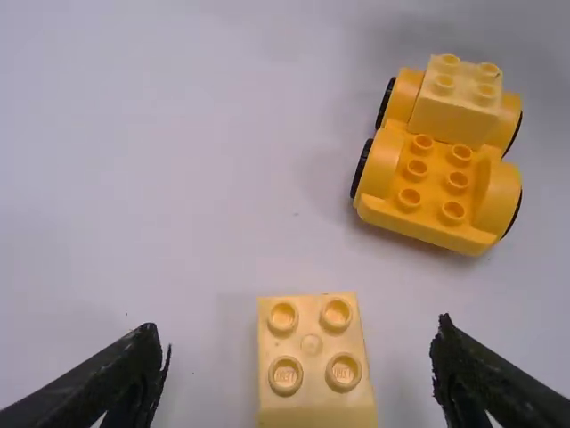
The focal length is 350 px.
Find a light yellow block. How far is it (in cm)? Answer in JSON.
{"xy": [315, 385], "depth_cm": 9.4}
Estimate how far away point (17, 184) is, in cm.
15.7
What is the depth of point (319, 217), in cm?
15.1
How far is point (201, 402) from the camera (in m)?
0.110
